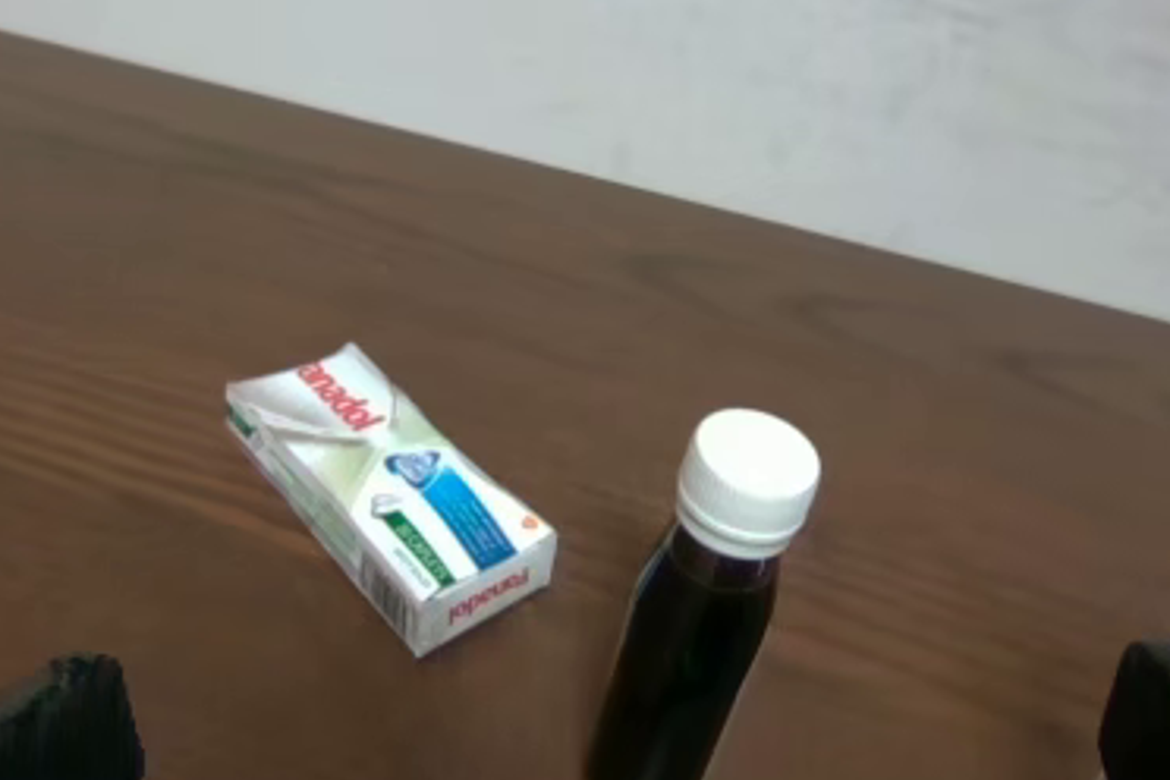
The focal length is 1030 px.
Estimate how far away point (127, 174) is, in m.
0.511
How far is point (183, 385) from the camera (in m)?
0.382
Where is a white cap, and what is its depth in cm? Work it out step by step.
Location: (753, 460)
Edge pixels: (722, 550), (772, 415)
Span in pixels = sqrt((772 - 722)^2 + (550 - 415)^2) = 144 px
Physical span ≈ 3.3 cm
Depth = focal length * physical span / span in pixels = 1030 * 3.3 / 144 = 23.6 cm
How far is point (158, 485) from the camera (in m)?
0.335
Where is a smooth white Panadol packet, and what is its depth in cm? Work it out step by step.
Location: (438, 542)
Edge pixels: (322, 539), (443, 438)
Span in pixels = sqrt((443 - 322)^2 + (539 - 438)^2) = 158 px
Physical span ≈ 4.8 cm
Depth = focal length * physical span / span in pixels = 1030 * 4.8 / 158 = 31.3 cm
